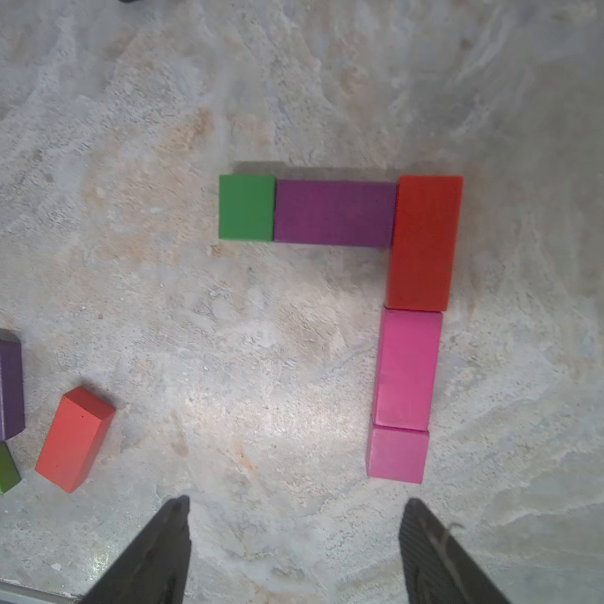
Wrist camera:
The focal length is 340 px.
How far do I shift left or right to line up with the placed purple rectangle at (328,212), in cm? right by 1.6
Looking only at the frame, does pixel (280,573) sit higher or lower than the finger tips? lower
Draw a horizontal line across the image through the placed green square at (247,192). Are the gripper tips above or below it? below
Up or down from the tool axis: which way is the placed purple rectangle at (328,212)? up
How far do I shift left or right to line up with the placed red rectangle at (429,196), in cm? right by 6.4
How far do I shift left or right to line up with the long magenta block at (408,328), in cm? right by 5.8
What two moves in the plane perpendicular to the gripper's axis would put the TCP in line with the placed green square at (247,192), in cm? left by 2.5, up by 6.3
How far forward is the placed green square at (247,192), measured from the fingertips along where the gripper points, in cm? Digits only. 12.0
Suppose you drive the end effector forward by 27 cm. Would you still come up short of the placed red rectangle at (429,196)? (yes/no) no
